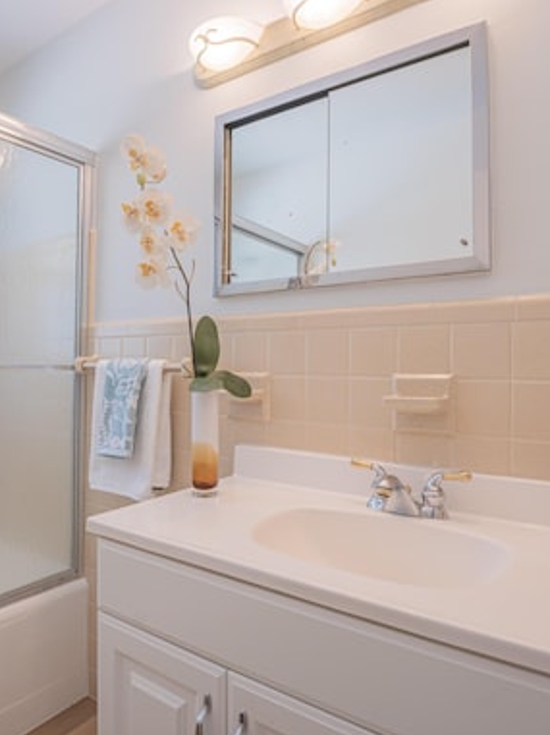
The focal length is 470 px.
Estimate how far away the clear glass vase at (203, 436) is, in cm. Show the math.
Endpoints: (205, 391), (205, 495)
Real size: about 23.4 cm
Size in the image = 495 - 391 = 104 px
Depth = focal length * real size / size in the image = 470 * 23.4 / 104 = 105.8 cm
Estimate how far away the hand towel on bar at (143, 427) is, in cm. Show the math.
Endpoints: (131, 359), (130, 499)
Real size: about 39.5 cm
Size in the image = sqrt((131 - 130)^2 + (499 - 359)^2) = 140 px
Depth = focal length * real size / size in the image = 470 * 39.5 / 140 = 132.6 cm
